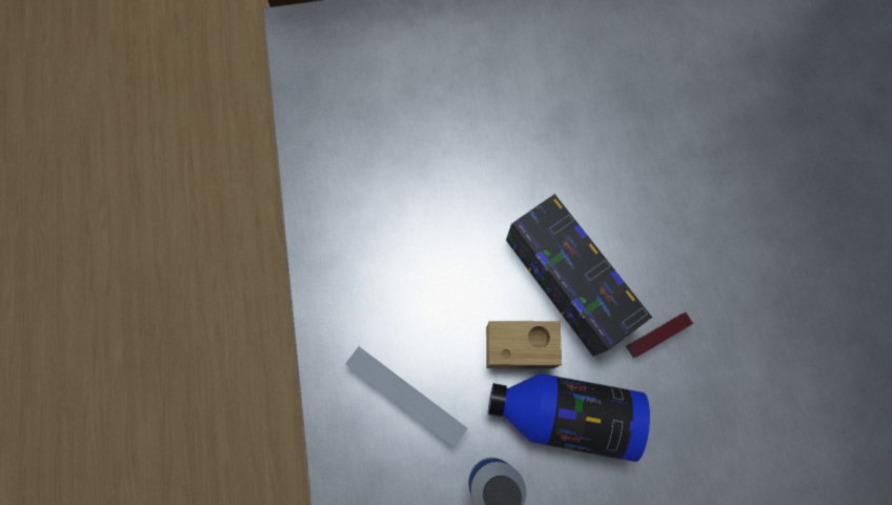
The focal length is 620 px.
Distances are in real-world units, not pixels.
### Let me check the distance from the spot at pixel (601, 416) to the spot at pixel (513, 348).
approximately 3.8 inches

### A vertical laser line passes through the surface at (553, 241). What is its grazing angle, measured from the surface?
approximately 90 degrees

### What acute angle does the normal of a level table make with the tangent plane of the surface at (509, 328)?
approximately 90 degrees

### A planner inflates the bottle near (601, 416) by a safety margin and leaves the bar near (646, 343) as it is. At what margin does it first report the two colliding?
approximately 1.4 inches

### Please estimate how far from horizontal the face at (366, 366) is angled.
approximately 0 degrees

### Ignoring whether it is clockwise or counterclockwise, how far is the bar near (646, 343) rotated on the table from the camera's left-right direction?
approximately 29 degrees

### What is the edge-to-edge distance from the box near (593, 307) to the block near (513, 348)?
approximately 0.6 inches

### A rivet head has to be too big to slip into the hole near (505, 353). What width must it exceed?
approximately 0.3 inches

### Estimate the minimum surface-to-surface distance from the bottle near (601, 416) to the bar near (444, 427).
approximately 0.9 inches

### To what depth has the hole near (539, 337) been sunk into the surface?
approximately 0.7 inches

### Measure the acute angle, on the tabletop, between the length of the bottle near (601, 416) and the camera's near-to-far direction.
approximately 80 degrees

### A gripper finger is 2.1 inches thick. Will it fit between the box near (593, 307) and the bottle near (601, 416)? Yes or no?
no

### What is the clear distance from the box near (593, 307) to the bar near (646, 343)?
approximately 0.4 inches

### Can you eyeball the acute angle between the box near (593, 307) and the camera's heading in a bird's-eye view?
approximately 36 degrees

